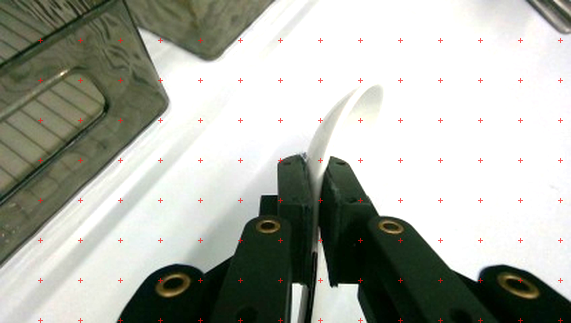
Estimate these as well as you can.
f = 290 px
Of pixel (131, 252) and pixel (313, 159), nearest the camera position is pixel (313, 159).
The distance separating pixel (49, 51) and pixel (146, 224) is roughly 9.0 cm.
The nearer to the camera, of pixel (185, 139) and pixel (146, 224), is pixel (146, 224).
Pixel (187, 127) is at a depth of 18.6 cm.
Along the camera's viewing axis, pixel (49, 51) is 11.4 cm out.
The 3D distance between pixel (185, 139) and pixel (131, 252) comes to 7.1 cm.
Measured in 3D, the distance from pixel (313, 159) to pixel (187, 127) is 11.2 cm.
